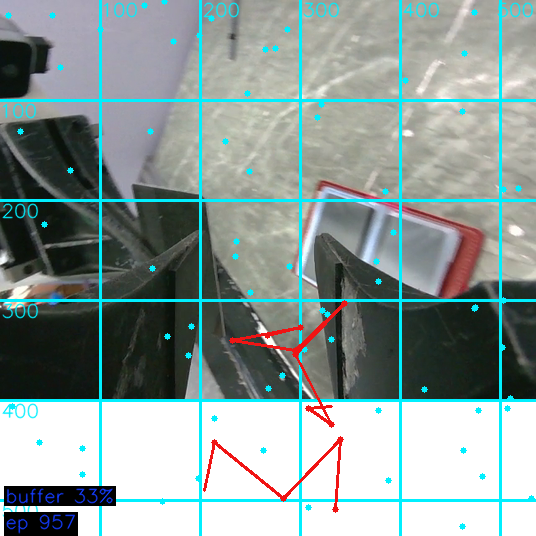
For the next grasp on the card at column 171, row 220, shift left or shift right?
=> Left
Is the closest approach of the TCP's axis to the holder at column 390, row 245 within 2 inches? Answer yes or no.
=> No
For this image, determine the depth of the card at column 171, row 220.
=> 6.7 inches
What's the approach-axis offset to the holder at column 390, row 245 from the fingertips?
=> 2.4 inches
